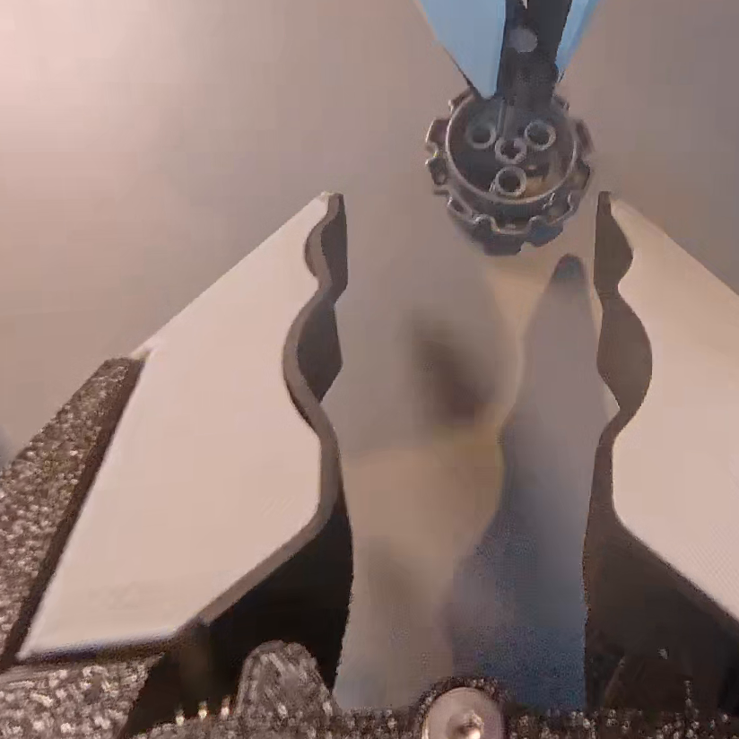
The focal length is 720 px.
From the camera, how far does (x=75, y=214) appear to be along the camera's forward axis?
18.2 cm

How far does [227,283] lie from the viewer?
11.1 centimetres

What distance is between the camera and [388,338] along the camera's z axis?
16.9 cm

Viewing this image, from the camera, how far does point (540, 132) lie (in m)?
0.16

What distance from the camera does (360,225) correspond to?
0.17 meters

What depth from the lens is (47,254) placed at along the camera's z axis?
7.11 inches

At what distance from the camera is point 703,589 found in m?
0.07

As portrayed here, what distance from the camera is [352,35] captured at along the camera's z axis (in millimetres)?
183

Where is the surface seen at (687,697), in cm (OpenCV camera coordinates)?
(2.6, 2.6, 5.9)

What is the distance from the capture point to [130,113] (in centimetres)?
18.5
